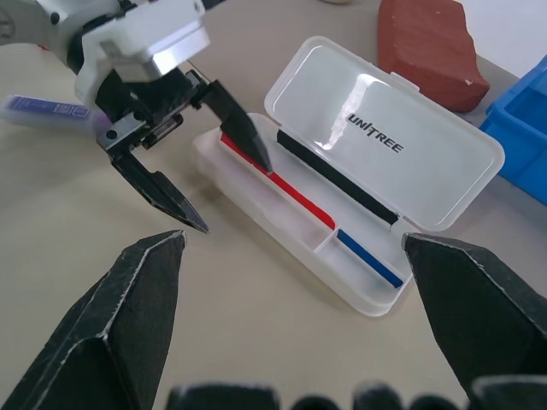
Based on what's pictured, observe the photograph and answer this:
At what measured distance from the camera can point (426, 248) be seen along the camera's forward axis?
0.088 meters

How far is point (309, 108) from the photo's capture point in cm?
30.1

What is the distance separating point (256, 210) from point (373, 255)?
9.5cm

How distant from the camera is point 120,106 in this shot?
0.200 m

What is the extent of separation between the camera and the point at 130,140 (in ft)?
0.655

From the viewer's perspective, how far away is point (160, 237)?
86mm

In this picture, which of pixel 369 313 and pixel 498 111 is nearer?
pixel 369 313

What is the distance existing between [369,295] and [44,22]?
0.265m

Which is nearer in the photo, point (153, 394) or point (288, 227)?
point (153, 394)

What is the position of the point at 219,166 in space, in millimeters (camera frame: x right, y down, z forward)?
(-42, -32, 268)

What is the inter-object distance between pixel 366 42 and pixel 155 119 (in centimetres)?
38.7

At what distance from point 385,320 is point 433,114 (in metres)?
0.161

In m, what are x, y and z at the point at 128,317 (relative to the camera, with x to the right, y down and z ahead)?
(-0.027, 0.021, 0.062)

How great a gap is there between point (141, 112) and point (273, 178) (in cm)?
11.8

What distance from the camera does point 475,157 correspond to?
250 millimetres

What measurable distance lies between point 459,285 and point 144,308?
68mm

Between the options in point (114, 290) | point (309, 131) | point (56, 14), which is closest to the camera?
point (114, 290)

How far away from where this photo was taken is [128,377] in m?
0.061

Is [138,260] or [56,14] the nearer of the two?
[138,260]

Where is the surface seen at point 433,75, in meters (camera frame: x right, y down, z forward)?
(0.184, -0.149, 0.379)

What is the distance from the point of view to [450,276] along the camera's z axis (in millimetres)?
77

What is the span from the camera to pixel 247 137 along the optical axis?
0.240 meters

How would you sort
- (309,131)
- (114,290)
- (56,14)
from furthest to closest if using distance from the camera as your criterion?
(309,131)
(56,14)
(114,290)
